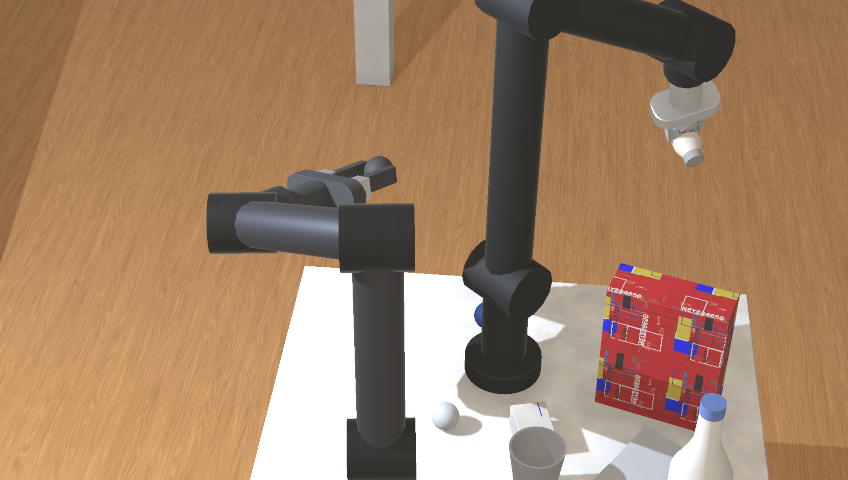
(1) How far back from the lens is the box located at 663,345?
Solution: 1.97m from the camera.
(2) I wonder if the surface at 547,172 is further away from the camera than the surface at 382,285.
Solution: Yes
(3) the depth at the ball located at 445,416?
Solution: That's 2.02m.
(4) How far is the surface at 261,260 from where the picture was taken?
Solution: I'd say 3.41m.
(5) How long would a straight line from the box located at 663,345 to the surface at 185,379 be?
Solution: Estimated: 1.41m.
